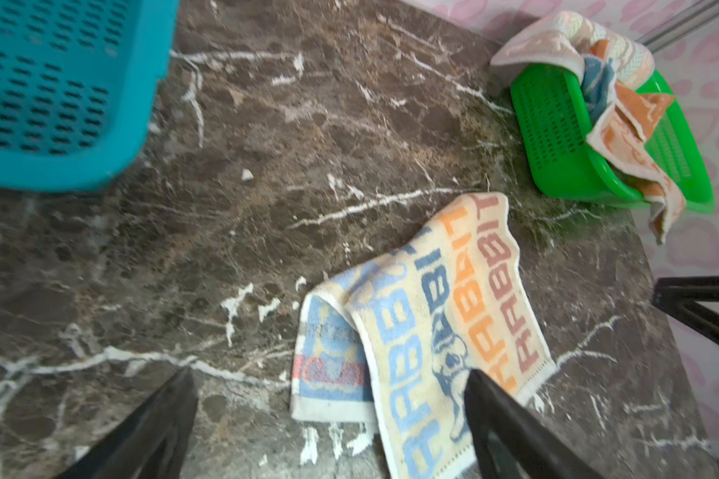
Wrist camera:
> Which way and how far, horizontally and vertically, to line the fingers up with the blue basket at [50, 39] in cm? Roughly is fine.
20 cm left, 10 cm up.
> Along the approach axis, how far is the blue basket ahead of the jaws in cm? Roughly is fine.
19 cm.
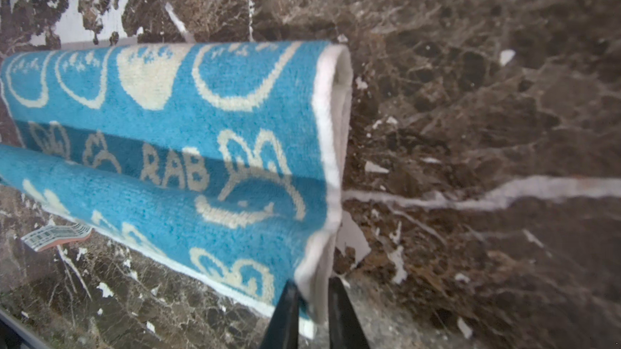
> Which way and how far, horizontally and vertically, to line the fingers up with the blue towel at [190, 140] in cm? Roughly is fine.
6 cm left, 4 cm up.
> Along the approach axis, how far is the white barcode label ahead of the jaws in cm? Roughly is fine.
9 cm.
